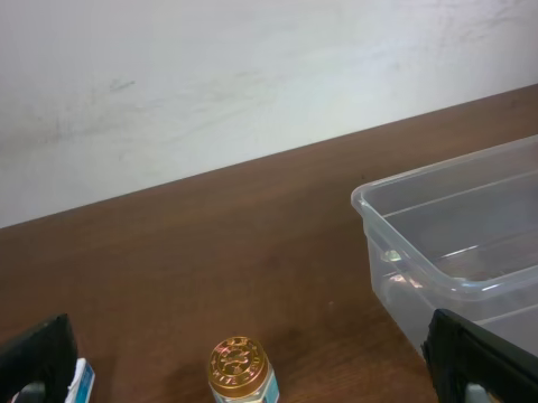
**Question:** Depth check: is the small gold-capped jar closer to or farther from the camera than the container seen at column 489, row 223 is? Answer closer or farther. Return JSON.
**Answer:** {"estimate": "closer"}

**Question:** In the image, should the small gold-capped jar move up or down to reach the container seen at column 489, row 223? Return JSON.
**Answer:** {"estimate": "up"}

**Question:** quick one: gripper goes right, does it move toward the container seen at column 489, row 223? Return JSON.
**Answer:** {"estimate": true}

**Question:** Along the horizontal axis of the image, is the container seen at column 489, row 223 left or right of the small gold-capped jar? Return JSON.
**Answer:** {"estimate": "right"}

